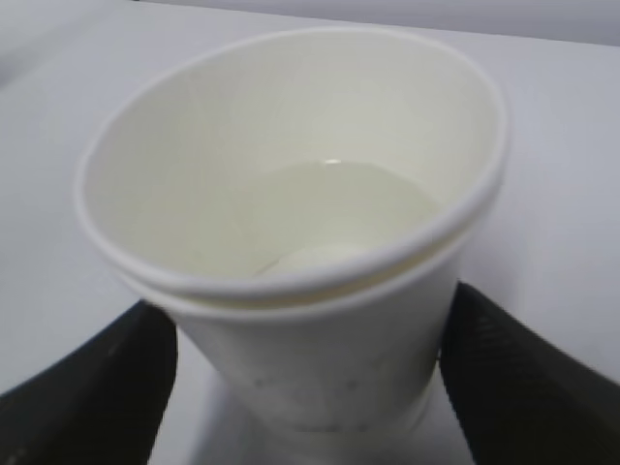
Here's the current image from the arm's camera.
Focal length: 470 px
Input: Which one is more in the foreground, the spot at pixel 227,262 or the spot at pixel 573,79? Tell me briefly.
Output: The spot at pixel 227,262 is nearer.
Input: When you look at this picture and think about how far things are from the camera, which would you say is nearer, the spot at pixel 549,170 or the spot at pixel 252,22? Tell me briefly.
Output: The spot at pixel 549,170 is nearer.
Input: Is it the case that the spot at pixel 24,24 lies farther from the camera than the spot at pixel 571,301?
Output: yep
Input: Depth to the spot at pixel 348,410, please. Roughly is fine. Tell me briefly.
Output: Depth: 10 cm.
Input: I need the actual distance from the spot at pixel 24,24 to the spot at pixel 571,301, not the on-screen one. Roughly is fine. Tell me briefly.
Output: Around 47 cm, point to point.
